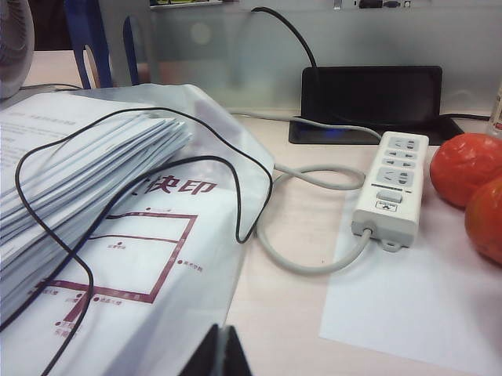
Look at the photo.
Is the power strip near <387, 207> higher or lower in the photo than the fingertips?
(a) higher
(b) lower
(a) higher
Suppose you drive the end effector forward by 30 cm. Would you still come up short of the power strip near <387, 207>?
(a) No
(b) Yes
(a) No
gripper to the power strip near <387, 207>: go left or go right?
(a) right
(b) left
(a) right
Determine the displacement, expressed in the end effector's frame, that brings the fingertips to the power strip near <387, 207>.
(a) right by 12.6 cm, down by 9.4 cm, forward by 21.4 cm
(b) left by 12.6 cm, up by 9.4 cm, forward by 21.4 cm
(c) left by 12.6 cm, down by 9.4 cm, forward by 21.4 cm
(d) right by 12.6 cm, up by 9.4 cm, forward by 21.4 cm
(a) right by 12.6 cm, down by 9.4 cm, forward by 21.4 cm
